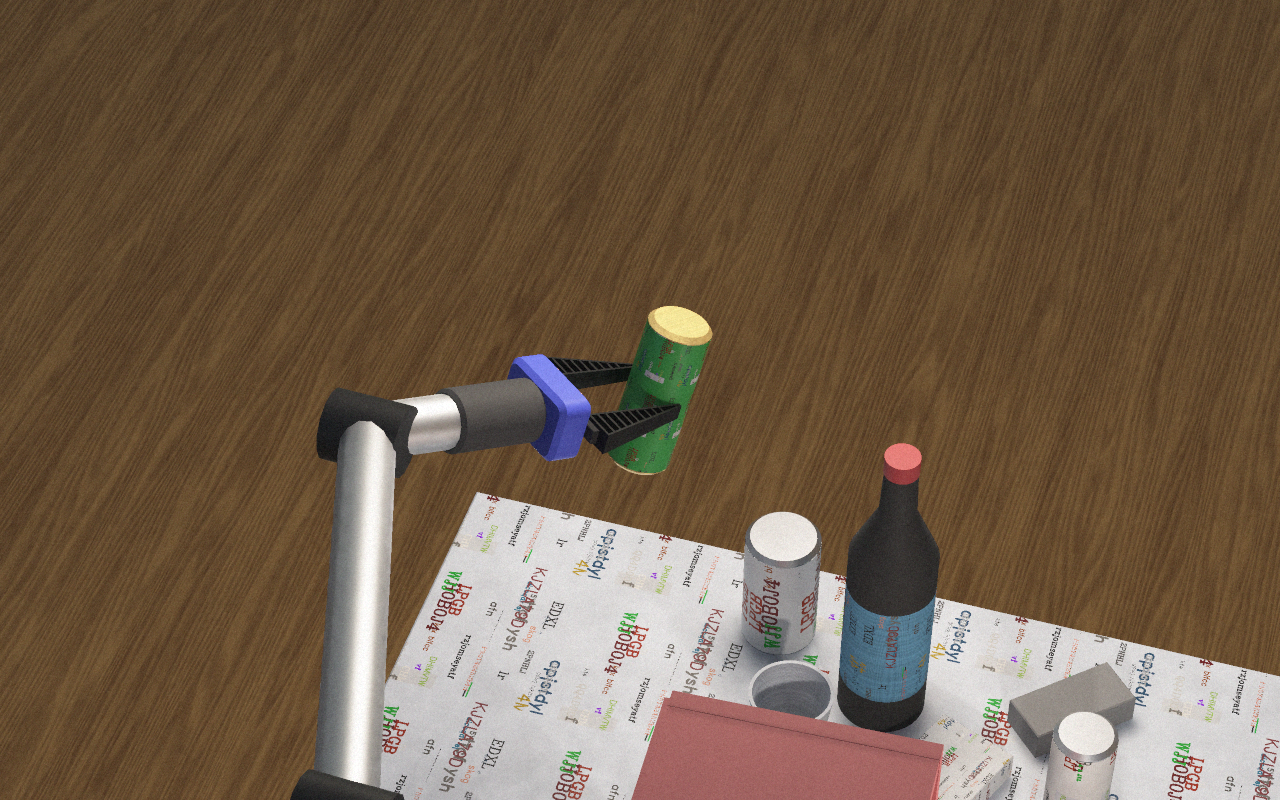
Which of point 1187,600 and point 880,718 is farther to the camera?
point 1187,600

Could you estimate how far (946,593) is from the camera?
4185 millimetres

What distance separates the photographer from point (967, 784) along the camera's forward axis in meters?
2.73

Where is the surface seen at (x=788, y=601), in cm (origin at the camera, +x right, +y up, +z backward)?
(12.8, -17.4, -281.3)

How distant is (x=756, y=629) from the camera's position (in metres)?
2.85

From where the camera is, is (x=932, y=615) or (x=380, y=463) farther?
(x=932, y=615)

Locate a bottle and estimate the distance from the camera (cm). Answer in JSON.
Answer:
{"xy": [889, 604], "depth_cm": 269.0}

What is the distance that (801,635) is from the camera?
2852 millimetres

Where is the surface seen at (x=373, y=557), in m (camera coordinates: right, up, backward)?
(-0.185, -0.110, -2.265)

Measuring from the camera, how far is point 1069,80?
493.0 centimetres

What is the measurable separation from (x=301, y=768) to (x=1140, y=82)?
177.5 centimetres

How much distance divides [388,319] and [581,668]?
1749 mm

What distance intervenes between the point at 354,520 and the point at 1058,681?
77.5 cm

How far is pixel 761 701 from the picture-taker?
9.075 feet

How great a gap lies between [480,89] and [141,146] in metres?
0.51

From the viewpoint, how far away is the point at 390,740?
2795 millimetres

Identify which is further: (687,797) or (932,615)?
(932,615)

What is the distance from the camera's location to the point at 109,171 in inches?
187.51
